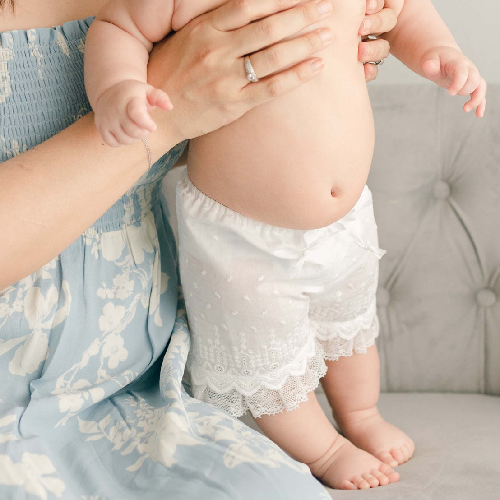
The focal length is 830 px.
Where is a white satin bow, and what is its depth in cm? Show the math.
Position in the image: (337, 227)
Edges: (305, 244), (358, 233)
Span in pixels = √((358 − 305)² + (244 − 233)²) = 54 px
Physical span ≈ 4.1 cm
Distance = focal length × physical span ÷ span in pixels = 830 × 4.1 ÷ 54 = 63.0 cm
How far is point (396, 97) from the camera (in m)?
0.77
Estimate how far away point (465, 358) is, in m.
0.79
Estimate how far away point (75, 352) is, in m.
0.60
